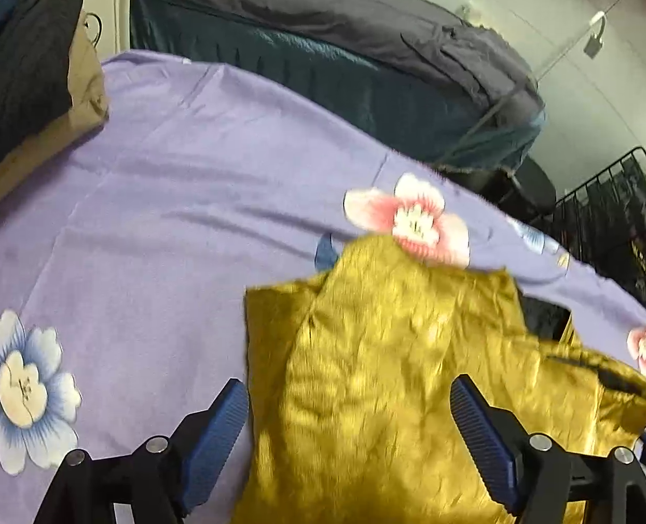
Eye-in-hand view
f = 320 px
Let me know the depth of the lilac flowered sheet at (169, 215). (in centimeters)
26.3 centimeters.
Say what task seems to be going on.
The gripper seems to be handling or folding a piece of fabric on a covered surface.
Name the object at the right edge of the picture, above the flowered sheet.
A black wire rack or basket
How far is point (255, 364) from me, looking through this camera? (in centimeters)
21.8 centimeters.
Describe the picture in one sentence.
Two black gripper fingers with bluish pads reach toward a shiny gold cloth item lying on a lilac flowered sheet, with dark fabric, a black rack and a pale floor in the background.
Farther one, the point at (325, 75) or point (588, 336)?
The point at (325, 75).
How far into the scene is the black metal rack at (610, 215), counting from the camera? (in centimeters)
82.4 centimeters.
